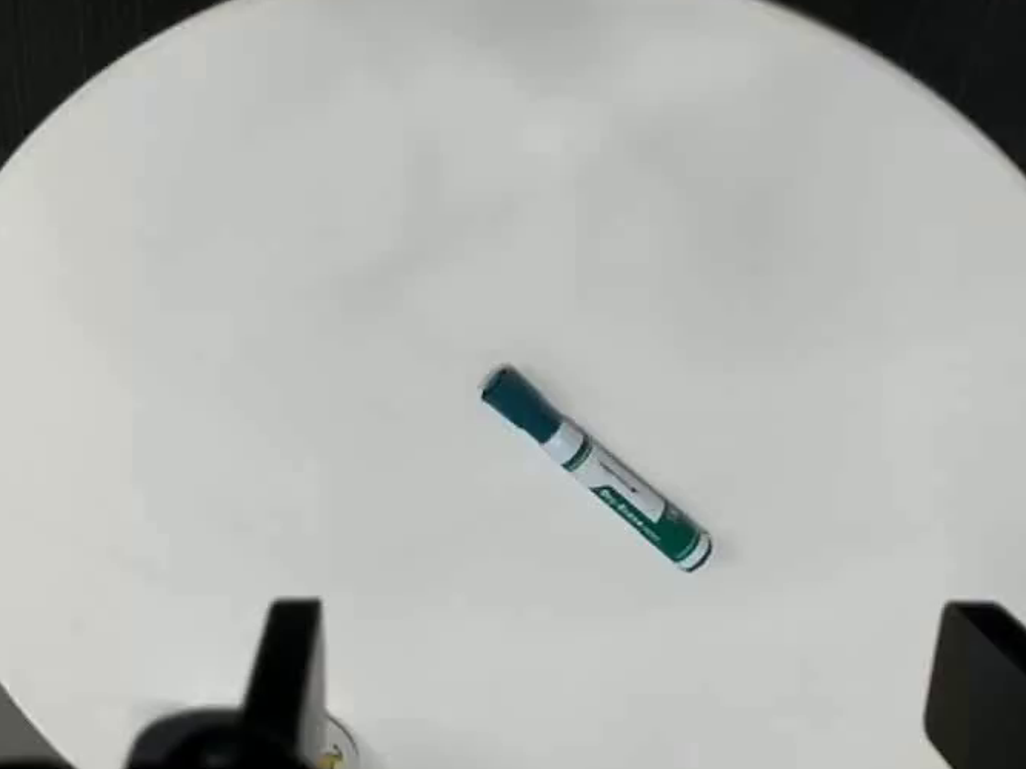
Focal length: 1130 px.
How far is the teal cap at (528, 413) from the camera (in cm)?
51.8
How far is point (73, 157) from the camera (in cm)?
47.5
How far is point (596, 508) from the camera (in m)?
0.543
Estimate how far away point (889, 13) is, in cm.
109.5
